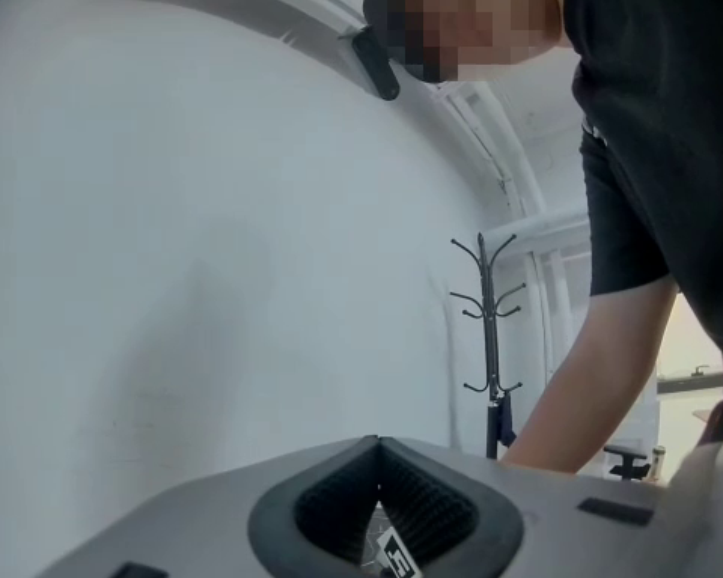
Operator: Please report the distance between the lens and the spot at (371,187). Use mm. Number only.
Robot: 1008
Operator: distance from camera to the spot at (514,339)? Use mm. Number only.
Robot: 1524
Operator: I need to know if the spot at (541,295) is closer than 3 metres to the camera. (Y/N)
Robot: Y
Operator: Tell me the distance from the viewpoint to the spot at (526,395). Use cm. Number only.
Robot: 132.9
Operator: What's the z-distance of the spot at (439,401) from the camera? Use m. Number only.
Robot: 0.961
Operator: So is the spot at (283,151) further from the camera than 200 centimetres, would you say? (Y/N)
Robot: N
